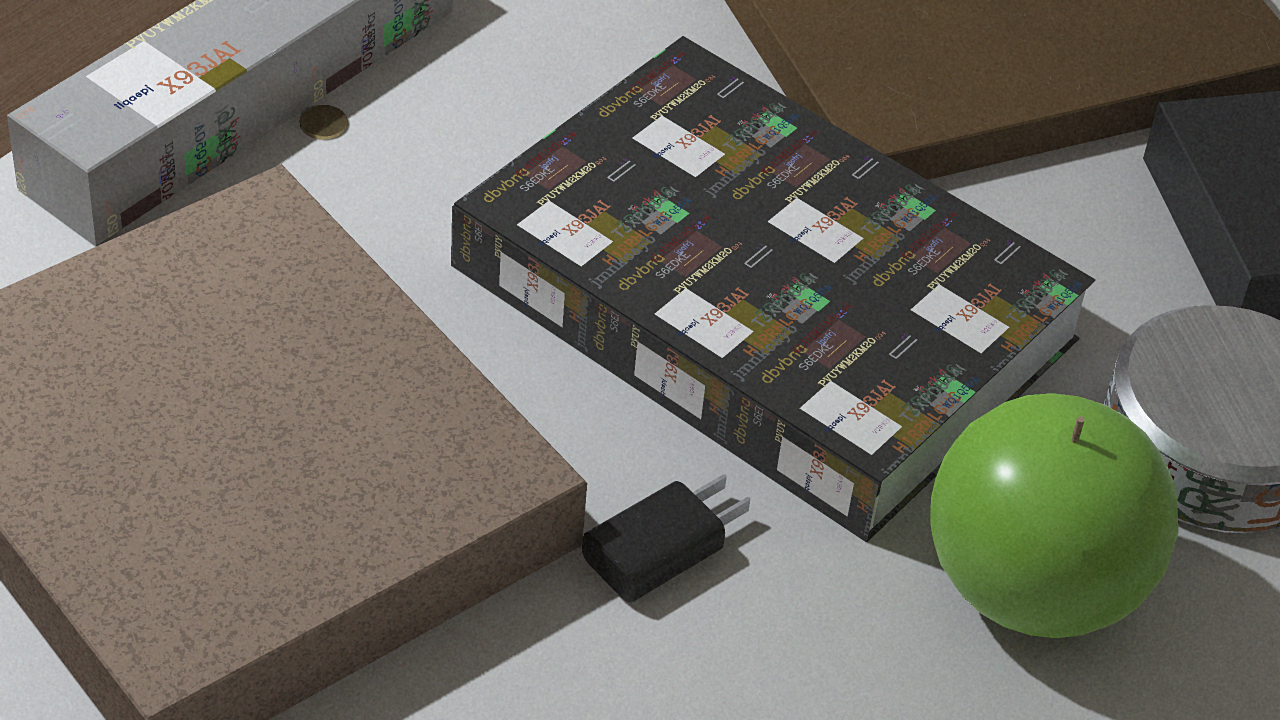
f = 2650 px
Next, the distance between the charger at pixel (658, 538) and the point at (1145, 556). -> 16.1 cm.
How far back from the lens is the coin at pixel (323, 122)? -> 104.3 cm.
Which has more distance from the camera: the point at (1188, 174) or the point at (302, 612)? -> The point at (1188, 174).
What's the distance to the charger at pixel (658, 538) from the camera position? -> 89.3 cm.
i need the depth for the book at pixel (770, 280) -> 95.7 cm.
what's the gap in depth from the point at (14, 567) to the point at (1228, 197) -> 14.7 cm.
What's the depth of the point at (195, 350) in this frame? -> 91.1 cm.
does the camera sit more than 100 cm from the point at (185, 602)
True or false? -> False.
